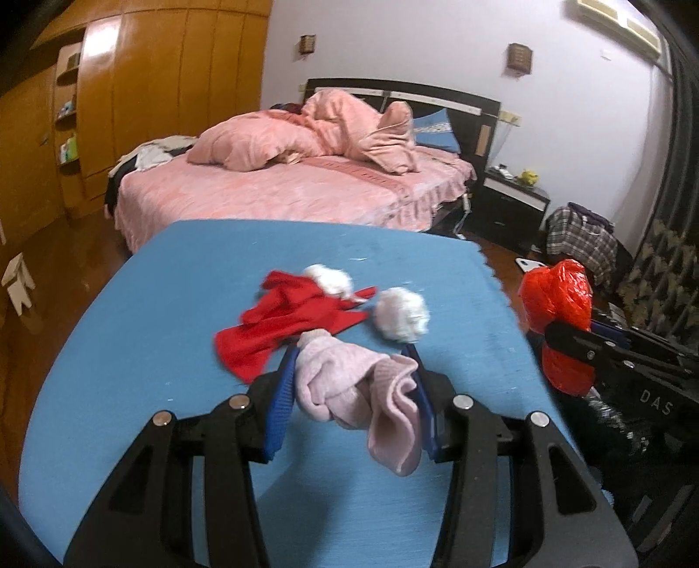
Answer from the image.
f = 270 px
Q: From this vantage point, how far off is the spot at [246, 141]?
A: Looks like 79.7 cm.
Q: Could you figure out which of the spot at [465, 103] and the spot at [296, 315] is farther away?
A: Probably the spot at [465, 103].
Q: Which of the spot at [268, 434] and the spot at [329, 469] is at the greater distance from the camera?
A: The spot at [329, 469] is the more distant one.
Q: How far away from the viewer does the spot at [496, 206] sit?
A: I'd estimate 159.6 cm.
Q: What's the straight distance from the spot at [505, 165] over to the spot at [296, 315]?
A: 218.9 cm
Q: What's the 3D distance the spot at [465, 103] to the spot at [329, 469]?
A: 233.3 cm or so.
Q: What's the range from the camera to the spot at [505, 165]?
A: It's roughly 171.3 cm from the lens.
